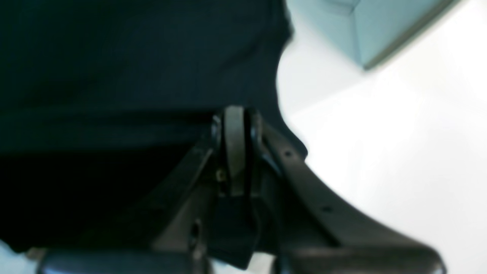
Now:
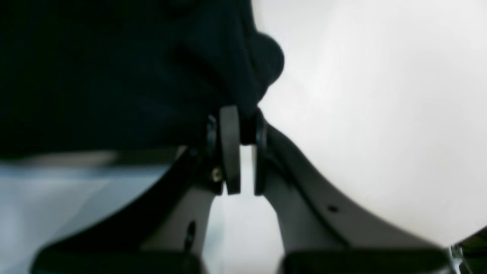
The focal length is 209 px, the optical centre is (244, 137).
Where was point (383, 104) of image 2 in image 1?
[417, 220]
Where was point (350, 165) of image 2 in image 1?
out of view
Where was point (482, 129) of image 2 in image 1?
out of view
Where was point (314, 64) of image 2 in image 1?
[354, 187]
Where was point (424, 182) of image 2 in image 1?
out of view
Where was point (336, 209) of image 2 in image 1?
on the gripper
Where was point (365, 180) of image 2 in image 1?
out of view
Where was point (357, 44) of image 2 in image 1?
[387, 170]
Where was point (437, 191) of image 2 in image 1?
out of view
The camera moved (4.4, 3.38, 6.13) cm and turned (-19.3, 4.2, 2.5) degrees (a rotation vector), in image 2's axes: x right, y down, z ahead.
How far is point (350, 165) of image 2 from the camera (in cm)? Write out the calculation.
Same point in image 1: out of view, so can't triangulate
Depth: about 19.4 cm
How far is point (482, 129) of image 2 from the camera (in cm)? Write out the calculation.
Same point in image 1: out of view, so can't triangulate
Depth: about 24.6 cm
